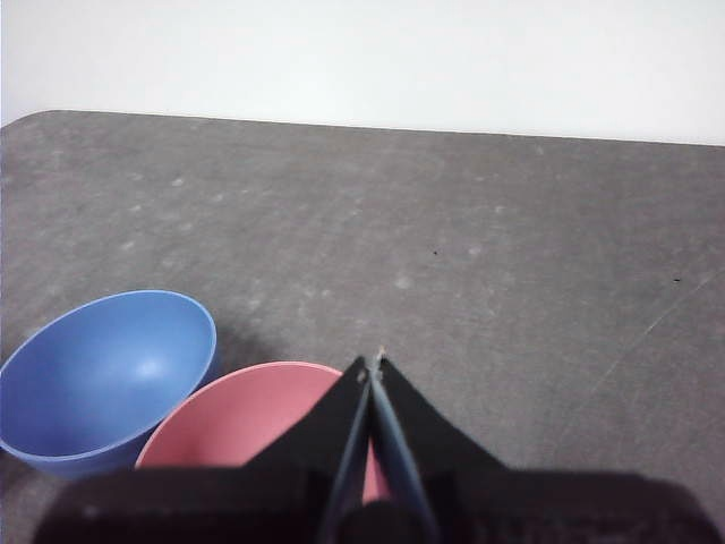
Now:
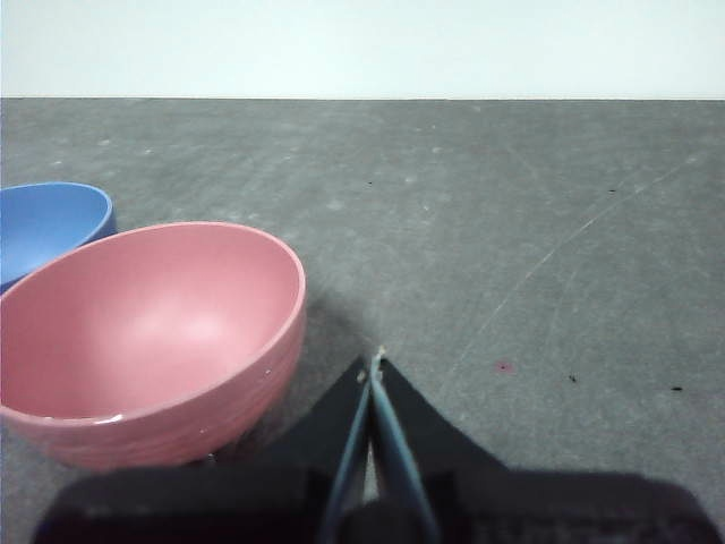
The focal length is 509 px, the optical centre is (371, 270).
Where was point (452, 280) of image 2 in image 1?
[519, 392]
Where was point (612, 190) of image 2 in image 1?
[676, 280]
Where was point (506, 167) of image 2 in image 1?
[570, 239]
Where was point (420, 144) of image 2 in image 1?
[483, 200]
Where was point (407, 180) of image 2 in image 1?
[471, 252]
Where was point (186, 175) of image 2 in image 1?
[259, 232]
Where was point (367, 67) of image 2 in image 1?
[429, 100]
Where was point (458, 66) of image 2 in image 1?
[522, 103]
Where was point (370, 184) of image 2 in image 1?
[436, 255]
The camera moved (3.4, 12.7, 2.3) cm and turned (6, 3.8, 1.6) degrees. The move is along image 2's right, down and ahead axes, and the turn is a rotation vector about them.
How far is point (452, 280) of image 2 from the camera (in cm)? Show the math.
Match in image 1: (519, 392)
Lens distortion: small
Without the rotation = (519, 392) rotated by (-6, -3.8, -1.6) degrees = (491, 444)
Parallax in y = 444 - 280 = 164 px
Pixels from centre = 444 - 270 = 174 px
Depth = (focal length · move down - pixels from centre · move ahead) / parallax = (509 · 12.7 - 174 · 2.3) / 164 = (6464.3 - 400.2) / 164 = 6064.1 / 164 = 37.0 cm
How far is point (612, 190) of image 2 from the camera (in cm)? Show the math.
Match in image 1: (676, 280)
Lens distortion: small
Without the rotation = (676, 280) rotated by (-6, -3.8, -1.6) degrees = (634, 324)
Parallax in y = 324 - 190 = 134 px
Pixels from centre = 324 - 270 = 54 px
Depth = (focal length · move down - pixels from centre · move ahead) / parallax = (509 · 12.7 - 54 · 2.3) / 134 = (6464.3 - 124.2) / 134 = 6340.1 / 134 = 47.3 cm
